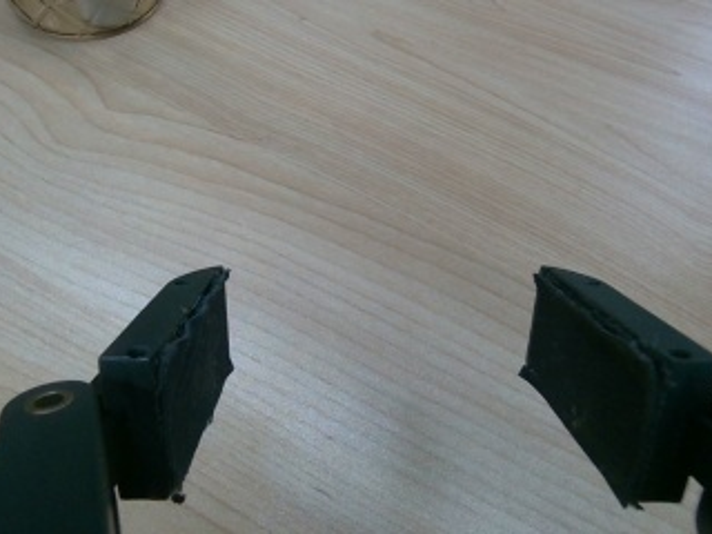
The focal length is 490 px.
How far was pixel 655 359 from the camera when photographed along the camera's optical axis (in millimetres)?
70

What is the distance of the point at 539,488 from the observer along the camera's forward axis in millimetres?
143

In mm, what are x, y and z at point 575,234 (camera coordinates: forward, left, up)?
(189, -84, 12)

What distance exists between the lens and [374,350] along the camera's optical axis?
0.519ft

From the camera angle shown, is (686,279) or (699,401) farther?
(686,279)

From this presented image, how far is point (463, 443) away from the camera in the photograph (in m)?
0.147

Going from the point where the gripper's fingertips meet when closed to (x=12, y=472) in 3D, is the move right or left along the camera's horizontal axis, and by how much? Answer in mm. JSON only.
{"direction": "left", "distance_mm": 42}

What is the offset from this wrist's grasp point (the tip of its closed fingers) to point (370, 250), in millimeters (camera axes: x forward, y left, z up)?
(64, -1, 13)

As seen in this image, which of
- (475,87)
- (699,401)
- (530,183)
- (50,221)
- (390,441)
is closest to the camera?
(699,401)

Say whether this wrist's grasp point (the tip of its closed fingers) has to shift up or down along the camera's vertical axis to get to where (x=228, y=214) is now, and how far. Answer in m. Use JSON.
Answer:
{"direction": "up", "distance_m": 0.026}

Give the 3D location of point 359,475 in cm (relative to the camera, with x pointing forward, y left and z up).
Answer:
(13.9, -0.1, -6.0)

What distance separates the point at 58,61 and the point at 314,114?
11.6cm

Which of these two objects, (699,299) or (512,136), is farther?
(512,136)

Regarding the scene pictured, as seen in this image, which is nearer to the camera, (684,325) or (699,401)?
(699,401)

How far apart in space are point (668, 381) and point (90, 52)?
0.800 feet

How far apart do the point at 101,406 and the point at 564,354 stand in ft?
0.257

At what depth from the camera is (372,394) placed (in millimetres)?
151

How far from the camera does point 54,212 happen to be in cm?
17.0

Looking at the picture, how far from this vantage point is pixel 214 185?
183 millimetres

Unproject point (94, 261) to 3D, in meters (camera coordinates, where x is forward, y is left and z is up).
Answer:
(0.163, 0.090, 0.002)

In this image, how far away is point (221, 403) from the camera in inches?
5.69

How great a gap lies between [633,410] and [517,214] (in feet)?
0.416

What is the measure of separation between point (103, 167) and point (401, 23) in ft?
0.520

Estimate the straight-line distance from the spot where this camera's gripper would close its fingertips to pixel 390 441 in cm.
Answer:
5.6

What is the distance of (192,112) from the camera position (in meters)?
0.200

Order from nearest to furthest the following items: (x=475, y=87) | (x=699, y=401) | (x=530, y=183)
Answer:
1. (x=699, y=401)
2. (x=530, y=183)
3. (x=475, y=87)

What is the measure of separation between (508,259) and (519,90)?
3.69 inches
